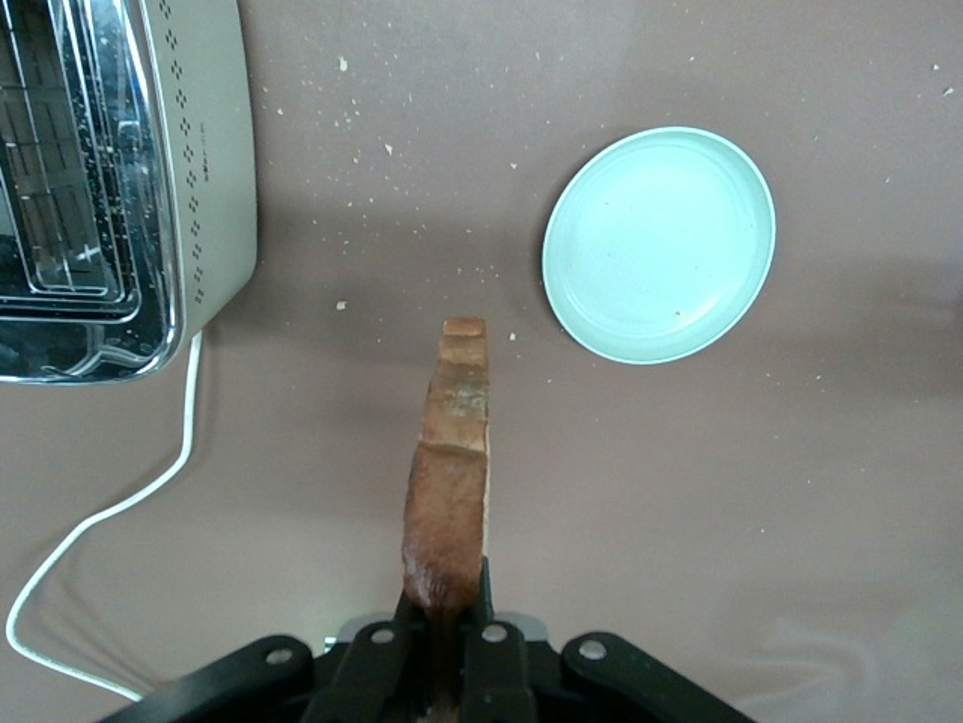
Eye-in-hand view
**Assuming x increases rightward, does the toaster have a smaller x-coordinate than the image's centre pixel?**
yes

**After a quarter turn to the right, which edge would the toaster be closer to, the bottom or top?**
top

